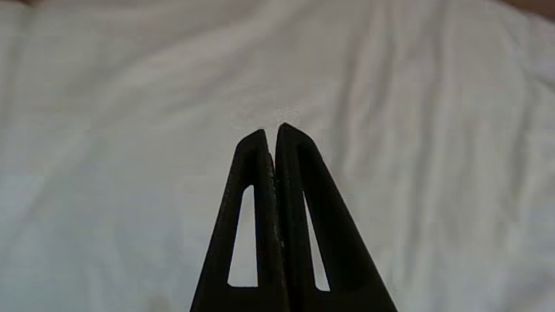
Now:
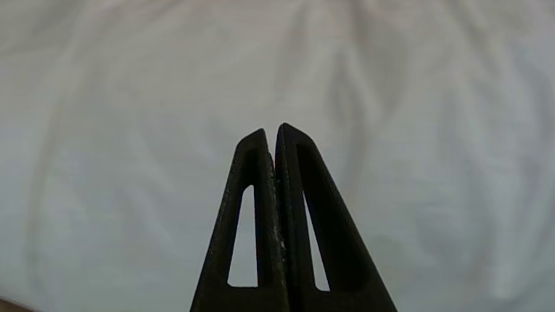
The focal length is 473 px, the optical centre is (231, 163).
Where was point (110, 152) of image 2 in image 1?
[86, 223]
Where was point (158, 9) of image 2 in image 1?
[175, 104]
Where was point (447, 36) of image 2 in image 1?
[392, 225]
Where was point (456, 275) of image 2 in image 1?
out of view
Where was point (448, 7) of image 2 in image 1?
[411, 192]
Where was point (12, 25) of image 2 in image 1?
[52, 77]
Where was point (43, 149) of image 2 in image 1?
[34, 203]
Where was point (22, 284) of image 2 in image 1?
out of view
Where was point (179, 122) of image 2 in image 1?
[148, 220]
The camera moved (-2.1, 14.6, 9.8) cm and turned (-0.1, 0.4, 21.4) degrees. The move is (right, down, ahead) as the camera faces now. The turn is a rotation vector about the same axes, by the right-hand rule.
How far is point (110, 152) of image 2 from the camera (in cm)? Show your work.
In image 1: (86, 223)
Lens distortion: small
Without the rotation = (86, 223) rotated by (0.1, -0.4, -21.4) degrees = (114, 272)
Parallax in y = 272 - 152 = 120 px
Pixels from centre = 272 - 163 = 109 px
Depth = (focal length * move down - pixels from centre * move ahead) / parallax = (473 * 14.6 - 109 * 9.8) / 120 = (6905.8 - 1068.2) / 120 = 5837.6 / 120 = 48.6 cm
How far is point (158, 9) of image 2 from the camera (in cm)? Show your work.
In image 1: (175, 104)
Lens distortion: small
Without the rotation = (175, 104) rotated by (0.1, -0.4, -21.4) degrees = (154, 128)
Parallax in y = 128 - 9 = 119 px
Pixels from centre = 128 - 163 = -35 px
Depth = (focal length * move down - pixels from centre * move ahead) / parallax = (473 * 14.6 - (-35) * 9.8) / 119 = (6905.8 - (-343)) / 119 = 7248.8 / 119 = 60.9 cm
